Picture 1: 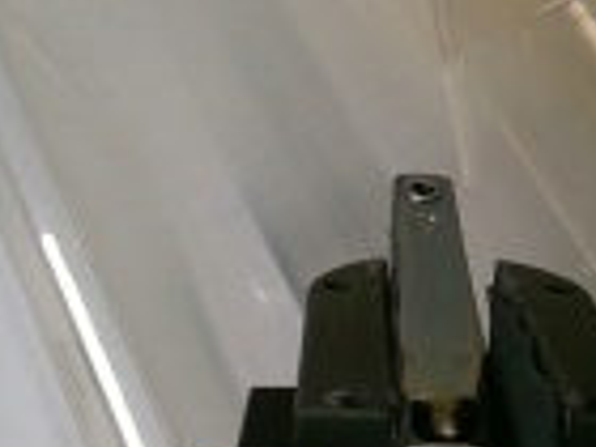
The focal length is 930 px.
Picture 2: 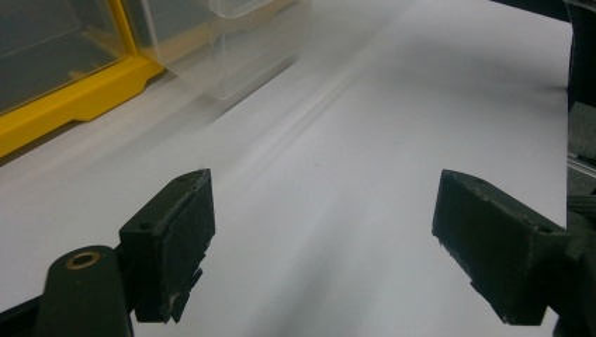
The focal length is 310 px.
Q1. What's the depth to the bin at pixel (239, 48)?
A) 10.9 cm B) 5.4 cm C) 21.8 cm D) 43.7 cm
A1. C

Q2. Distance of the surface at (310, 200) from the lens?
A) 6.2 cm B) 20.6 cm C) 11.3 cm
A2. B

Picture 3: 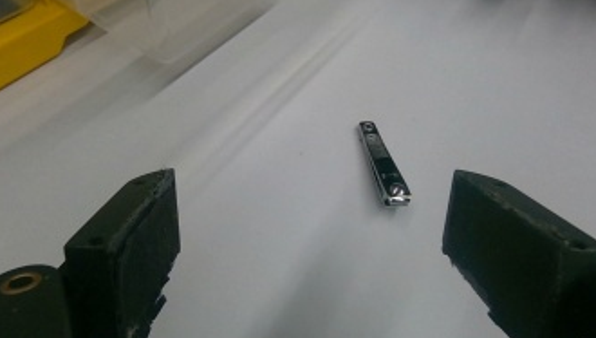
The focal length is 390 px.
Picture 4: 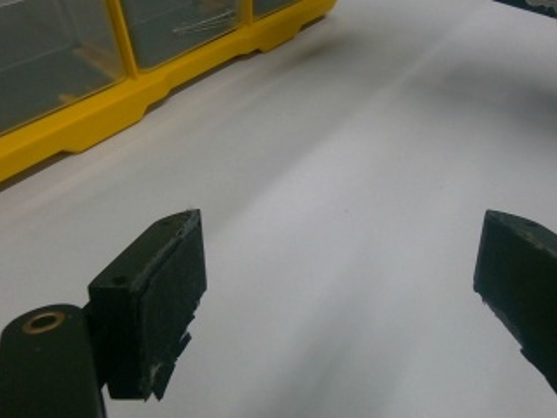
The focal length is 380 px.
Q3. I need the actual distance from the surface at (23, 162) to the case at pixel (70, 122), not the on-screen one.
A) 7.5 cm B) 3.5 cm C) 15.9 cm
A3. B

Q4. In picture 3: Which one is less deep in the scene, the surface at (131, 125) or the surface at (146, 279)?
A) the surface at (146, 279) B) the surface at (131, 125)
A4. A

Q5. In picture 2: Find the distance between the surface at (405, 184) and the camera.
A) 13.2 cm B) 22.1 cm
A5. B

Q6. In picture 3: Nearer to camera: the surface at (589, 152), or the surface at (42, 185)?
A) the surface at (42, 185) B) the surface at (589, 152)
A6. A

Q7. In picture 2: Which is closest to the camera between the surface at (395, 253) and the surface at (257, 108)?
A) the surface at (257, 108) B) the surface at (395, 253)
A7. B

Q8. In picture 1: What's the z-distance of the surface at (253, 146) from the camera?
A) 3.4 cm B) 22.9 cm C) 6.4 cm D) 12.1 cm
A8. B

